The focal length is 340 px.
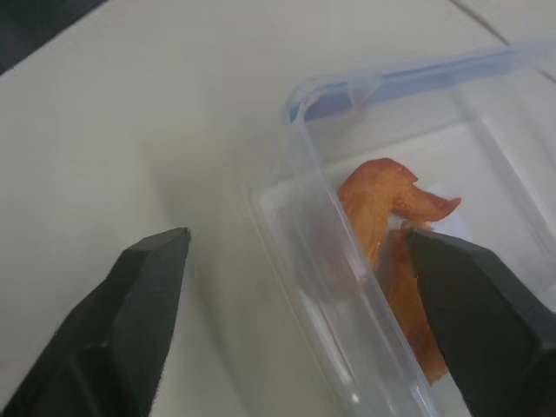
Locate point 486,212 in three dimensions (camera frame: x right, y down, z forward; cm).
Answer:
(11.3, 0.1, 18.5)

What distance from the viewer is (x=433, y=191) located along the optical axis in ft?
0.582

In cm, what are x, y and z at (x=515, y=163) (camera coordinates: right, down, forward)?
(13.9, -2.7, 19.9)

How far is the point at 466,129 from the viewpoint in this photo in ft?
0.651

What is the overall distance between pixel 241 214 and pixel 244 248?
0.58 inches

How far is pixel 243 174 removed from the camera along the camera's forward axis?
14.7 centimetres

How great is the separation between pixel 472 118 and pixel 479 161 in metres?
0.028

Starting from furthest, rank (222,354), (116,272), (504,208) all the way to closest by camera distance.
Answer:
1. (504,208)
2. (222,354)
3. (116,272)

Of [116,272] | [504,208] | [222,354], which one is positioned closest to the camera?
[116,272]

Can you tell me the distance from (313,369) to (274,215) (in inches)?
2.46

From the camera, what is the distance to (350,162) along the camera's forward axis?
0.164 m

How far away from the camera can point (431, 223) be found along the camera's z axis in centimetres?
16.5

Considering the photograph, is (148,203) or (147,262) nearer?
(147,262)

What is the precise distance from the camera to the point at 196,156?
0.471 feet

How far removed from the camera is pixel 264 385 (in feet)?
0.404

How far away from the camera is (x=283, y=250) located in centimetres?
14.2

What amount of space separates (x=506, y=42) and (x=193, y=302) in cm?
25.8

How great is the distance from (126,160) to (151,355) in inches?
3.59

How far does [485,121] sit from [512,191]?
1.78 inches

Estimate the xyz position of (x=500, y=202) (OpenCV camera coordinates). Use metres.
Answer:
(0.125, -0.004, 0.190)

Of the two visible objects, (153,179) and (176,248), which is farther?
(153,179)

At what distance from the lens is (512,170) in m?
0.197

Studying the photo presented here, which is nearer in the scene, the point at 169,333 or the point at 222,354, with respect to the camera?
the point at 169,333
